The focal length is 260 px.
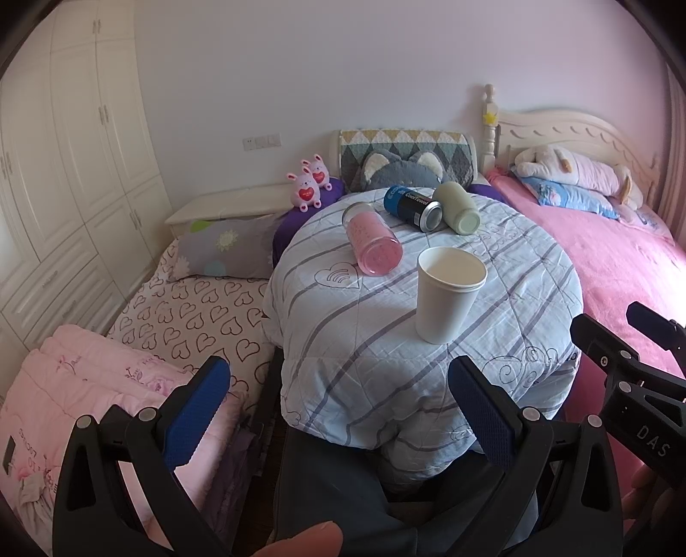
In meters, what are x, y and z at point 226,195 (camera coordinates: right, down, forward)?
(-0.740, -0.582, 1.595)

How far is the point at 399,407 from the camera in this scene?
0.303 meters

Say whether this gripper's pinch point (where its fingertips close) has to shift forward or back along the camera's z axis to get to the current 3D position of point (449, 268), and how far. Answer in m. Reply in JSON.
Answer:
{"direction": "forward", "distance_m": 0.123}

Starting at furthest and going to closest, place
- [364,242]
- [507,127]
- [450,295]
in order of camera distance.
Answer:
1. [507,127]
2. [364,242]
3. [450,295]

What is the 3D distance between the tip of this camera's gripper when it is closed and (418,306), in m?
0.170

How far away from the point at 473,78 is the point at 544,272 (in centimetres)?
125.4

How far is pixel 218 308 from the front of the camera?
1.005m

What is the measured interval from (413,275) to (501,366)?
0.182 meters

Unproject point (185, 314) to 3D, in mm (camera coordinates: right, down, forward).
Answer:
(-654, 139, 997)

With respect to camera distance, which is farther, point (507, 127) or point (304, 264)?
point (507, 127)

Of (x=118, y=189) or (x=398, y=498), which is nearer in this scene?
(x=398, y=498)

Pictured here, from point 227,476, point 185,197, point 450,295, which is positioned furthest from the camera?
point 185,197

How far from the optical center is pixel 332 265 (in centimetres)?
41.2

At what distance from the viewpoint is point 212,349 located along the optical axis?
33.11 inches

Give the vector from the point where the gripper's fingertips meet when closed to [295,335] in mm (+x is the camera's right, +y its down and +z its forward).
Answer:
(-59, 41, 236)

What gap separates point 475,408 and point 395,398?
234 mm

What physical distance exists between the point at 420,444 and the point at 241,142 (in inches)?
67.64

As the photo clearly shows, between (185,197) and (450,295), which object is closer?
(450,295)

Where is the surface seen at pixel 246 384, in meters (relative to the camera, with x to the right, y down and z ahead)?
(-0.276, 0.314, 0.731)

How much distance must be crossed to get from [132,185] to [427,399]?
6.776ft

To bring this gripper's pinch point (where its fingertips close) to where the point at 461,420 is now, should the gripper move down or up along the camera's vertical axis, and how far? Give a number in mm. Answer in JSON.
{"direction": "down", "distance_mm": 130}

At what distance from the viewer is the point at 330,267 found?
410 millimetres

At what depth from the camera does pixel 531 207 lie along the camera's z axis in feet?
2.853

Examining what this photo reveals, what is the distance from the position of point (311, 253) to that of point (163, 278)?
3.906 ft

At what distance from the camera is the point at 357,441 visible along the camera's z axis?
0.360 meters

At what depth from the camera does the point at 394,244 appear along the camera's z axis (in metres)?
0.361

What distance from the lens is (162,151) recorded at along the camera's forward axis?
148.7 cm
